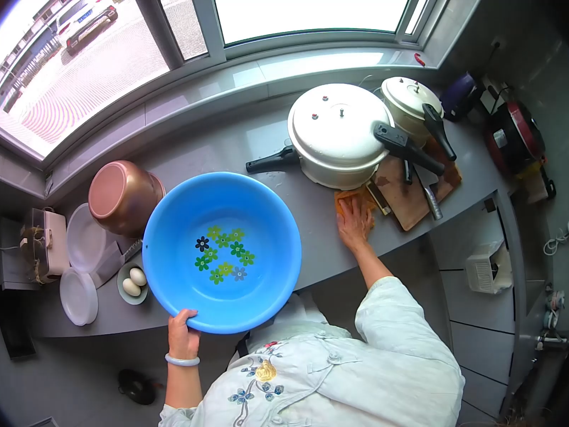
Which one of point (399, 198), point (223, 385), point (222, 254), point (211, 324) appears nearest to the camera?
point (223, 385)

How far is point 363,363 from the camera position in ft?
0.70

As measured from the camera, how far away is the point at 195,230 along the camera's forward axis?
0.52 m

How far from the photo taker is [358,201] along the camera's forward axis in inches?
23.64

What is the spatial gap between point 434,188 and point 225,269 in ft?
2.28

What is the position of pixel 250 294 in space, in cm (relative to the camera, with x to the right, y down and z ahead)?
(-8.0, 19.0, 48.7)

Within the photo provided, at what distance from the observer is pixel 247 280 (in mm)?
515

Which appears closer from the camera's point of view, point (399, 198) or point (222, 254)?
point (222, 254)

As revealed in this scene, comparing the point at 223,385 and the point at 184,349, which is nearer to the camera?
the point at 223,385

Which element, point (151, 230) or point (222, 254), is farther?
point (222, 254)

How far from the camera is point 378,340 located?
0.826 feet

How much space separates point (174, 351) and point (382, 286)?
440 millimetres

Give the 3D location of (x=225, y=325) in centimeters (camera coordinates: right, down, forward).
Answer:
(-11.4, 21.8, 38.1)

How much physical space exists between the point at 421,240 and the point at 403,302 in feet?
3.43

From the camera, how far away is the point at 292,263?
0.44 meters

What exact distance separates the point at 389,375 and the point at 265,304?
298mm

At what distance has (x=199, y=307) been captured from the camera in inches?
16.75

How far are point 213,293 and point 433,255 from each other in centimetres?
138.5

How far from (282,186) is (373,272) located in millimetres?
349

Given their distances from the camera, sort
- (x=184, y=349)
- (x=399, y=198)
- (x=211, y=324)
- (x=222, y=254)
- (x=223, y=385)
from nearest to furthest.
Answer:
(x=223, y=385), (x=184, y=349), (x=211, y=324), (x=222, y=254), (x=399, y=198)

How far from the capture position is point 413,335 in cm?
22.3

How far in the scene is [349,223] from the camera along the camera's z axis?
0.57m

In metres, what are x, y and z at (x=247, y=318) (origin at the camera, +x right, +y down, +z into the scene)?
(-0.072, 0.207, 0.399)
